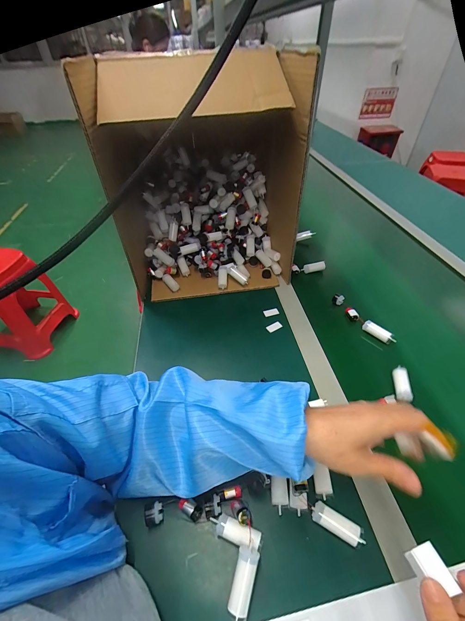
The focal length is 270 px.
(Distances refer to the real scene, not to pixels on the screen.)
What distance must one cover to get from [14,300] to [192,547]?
1.45 m

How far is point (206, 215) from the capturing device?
661 millimetres

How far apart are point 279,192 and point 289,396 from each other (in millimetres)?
443

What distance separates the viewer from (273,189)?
23.17 inches

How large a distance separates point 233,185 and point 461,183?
200.8 cm

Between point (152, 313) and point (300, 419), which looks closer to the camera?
point (300, 419)

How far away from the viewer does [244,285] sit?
0.61 meters

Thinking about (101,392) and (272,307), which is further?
(272,307)

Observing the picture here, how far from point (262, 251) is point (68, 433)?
53.5 centimetres

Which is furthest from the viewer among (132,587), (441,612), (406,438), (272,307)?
(272,307)

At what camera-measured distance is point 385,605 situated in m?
0.26

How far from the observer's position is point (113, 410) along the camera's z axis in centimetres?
29.7

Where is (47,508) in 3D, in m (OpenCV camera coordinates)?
(-0.150, 0.161, 0.219)

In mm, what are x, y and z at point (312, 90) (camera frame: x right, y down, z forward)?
(115, -315, 388)

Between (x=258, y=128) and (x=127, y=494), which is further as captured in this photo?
(x=258, y=128)

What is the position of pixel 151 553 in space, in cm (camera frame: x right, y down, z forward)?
(-8.8, 26.4, 29.3)

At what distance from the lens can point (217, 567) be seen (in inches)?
11.32

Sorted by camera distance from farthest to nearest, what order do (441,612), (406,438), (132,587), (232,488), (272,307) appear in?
(272,307) > (232,488) > (406,438) > (132,587) > (441,612)

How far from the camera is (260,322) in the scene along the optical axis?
1.757 feet

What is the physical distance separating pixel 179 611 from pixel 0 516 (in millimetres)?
206

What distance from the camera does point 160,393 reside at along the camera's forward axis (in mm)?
318

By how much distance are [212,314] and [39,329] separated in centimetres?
123.5

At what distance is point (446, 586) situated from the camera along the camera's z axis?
0.668 ft
